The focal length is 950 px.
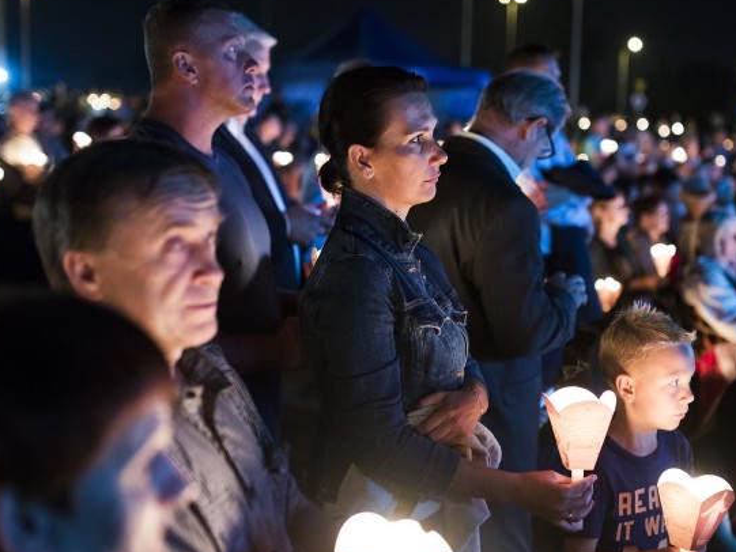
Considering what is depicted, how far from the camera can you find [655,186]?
948cm

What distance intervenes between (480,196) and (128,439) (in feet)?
7.92

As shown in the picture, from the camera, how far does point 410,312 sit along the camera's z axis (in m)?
2.47

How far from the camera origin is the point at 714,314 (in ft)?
17.8

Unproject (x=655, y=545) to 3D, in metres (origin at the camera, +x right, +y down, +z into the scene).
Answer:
(0.94, 0.88, 3.03)

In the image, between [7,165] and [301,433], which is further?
[7,165]

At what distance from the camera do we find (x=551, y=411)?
2.59 meters

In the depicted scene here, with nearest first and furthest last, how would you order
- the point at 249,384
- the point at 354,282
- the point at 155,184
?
the point at 155,184 < the point at 354,282 < the point at 249,384

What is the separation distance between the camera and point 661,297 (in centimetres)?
604

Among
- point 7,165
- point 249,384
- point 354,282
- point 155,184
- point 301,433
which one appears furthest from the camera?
point 7,165

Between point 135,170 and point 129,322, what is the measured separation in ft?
1.89

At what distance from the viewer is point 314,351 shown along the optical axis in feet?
8.14

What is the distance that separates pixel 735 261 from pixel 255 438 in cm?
486

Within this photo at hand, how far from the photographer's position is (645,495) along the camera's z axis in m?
3.02

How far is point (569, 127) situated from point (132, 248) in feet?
87.0

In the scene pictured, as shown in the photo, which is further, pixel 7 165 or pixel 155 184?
pixel 7 165

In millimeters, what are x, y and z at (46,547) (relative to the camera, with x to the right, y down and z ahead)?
(-343, 291, 1034)

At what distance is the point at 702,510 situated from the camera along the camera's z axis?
2.50 meters

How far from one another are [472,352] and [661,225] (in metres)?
4.51

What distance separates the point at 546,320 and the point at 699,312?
258 cm

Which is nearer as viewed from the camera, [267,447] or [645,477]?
[267,447]

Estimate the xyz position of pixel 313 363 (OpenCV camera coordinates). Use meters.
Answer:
(-0.14, 0.23, 2.52)

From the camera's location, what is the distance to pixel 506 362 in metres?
3.49
